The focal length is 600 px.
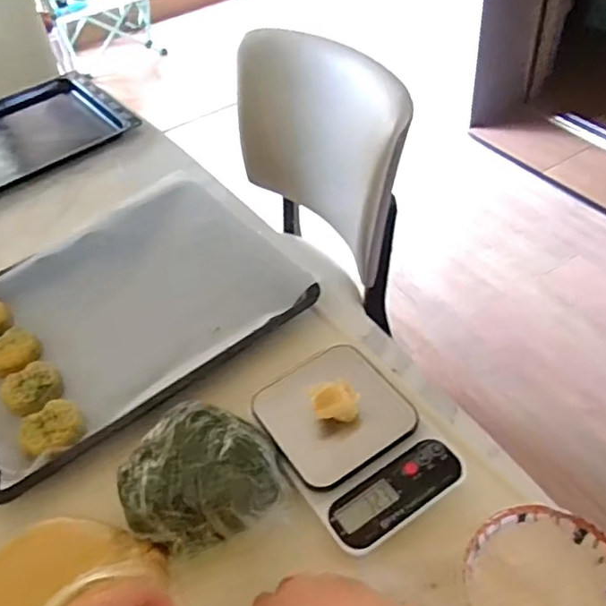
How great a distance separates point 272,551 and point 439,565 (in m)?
0.134

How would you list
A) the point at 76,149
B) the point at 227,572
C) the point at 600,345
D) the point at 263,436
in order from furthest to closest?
the point at 600,345, the point at 76,149, the point at 263,436, the point at 227,572

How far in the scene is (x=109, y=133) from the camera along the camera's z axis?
990mm

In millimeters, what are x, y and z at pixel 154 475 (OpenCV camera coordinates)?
(-123, 143, 493)

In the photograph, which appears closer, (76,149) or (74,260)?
(74,260)

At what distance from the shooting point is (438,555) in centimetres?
48.5

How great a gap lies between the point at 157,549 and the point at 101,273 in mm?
356

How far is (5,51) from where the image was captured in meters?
1.412

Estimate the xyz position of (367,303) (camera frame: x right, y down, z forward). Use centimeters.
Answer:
(12.1, 0.0, 112.6)

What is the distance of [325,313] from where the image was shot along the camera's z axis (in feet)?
2.192

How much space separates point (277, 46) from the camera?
0.992 m

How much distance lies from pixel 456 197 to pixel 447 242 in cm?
21.2

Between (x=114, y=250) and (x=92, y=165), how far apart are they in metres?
0.292

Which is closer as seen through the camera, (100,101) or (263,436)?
(263,436)

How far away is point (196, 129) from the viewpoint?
2.175 m

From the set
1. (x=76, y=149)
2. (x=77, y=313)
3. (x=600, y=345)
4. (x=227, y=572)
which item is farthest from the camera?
(x=600, y=345)

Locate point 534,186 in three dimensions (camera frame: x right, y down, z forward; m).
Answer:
(0.744, -0.373, 1.923)

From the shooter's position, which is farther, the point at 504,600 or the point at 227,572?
the point at 227,572

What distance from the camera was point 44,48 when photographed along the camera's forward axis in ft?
4.741

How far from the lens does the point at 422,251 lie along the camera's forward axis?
6.019 feet

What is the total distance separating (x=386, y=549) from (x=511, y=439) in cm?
90.8

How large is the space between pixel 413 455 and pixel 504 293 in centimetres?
120.2

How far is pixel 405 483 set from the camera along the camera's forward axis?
1.680 feet
